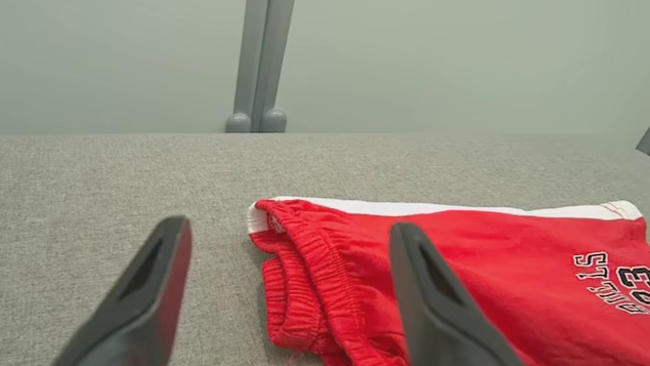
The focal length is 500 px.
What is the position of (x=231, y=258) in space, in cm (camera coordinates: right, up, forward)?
(-5.1, -4.2, 27.1)

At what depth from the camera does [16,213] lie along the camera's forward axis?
26.0 cm

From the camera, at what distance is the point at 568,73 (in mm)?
909

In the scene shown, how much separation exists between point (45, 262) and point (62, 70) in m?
0.410

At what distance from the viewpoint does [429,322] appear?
0.282 ft

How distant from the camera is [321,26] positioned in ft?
2.255

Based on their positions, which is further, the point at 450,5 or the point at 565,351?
the point at 450,5

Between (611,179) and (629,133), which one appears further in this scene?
(629,133)

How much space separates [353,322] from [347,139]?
23.8 centimetres

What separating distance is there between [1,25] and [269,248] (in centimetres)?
44.7

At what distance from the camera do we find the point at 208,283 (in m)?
0.251

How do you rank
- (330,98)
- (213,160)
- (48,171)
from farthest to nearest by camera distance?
(330,98), (213,160), (48,171)

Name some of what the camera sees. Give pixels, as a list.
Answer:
- shorts (540, 299)

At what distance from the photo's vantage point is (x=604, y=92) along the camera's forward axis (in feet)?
3.205

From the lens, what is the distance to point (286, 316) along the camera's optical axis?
225 mm

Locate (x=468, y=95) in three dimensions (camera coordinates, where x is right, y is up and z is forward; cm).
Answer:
(23.7, 14.4, 85.4)

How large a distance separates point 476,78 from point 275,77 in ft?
1.125

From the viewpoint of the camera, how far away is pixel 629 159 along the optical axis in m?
0.550
